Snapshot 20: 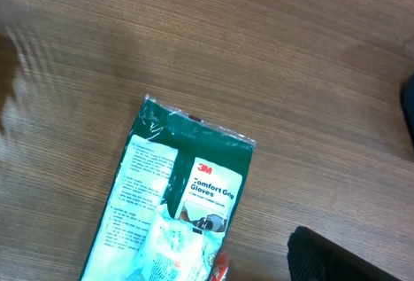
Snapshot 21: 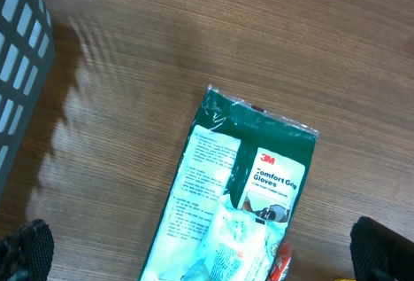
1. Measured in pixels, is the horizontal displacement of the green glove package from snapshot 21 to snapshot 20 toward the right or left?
left
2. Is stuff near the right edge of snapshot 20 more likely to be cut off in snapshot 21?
yes
